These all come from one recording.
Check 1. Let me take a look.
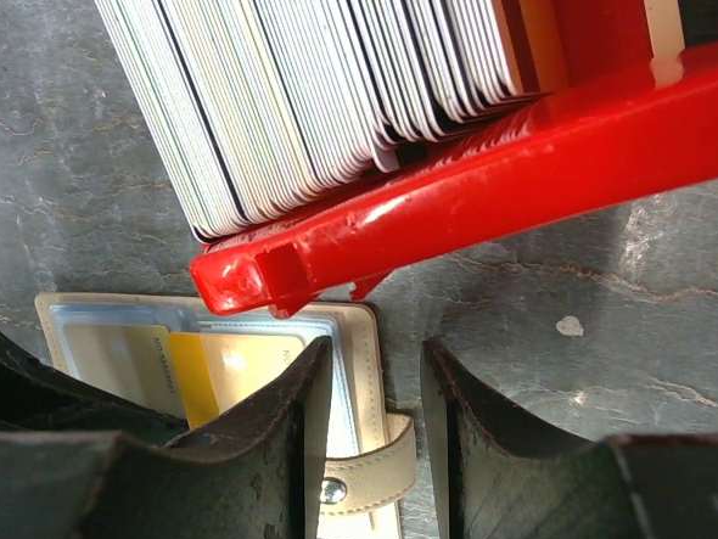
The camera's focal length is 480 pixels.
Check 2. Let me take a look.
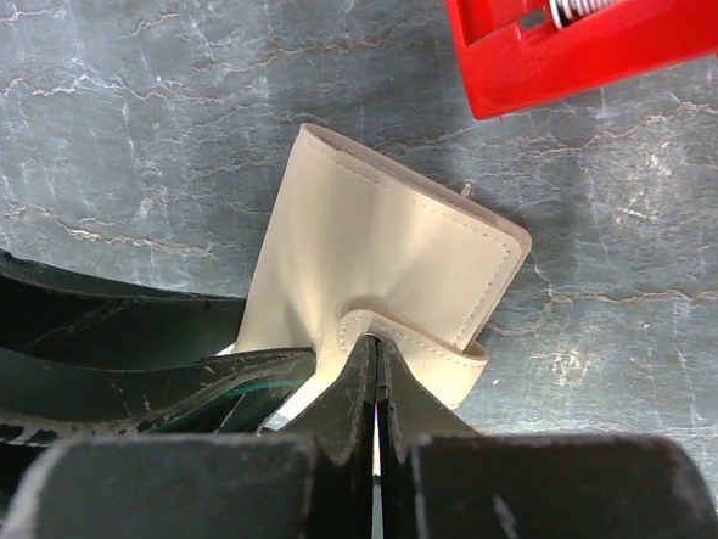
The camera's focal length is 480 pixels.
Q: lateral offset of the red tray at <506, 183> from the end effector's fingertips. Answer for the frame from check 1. 1.5 centimetres to the right
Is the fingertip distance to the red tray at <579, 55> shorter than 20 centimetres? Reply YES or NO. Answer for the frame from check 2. YES
